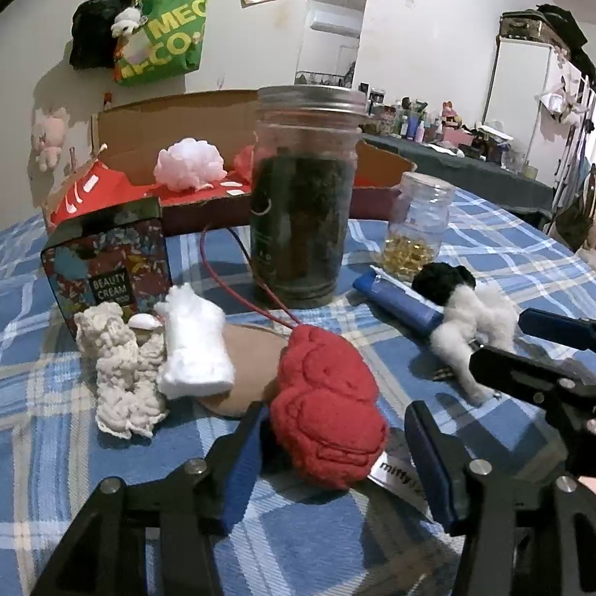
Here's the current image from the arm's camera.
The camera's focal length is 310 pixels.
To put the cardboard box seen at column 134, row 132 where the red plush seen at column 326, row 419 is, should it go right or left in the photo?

right

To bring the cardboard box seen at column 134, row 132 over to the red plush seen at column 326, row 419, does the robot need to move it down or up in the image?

down

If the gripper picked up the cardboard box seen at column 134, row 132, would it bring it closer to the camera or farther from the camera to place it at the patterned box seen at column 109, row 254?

closer

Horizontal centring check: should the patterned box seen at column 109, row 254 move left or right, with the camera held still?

right

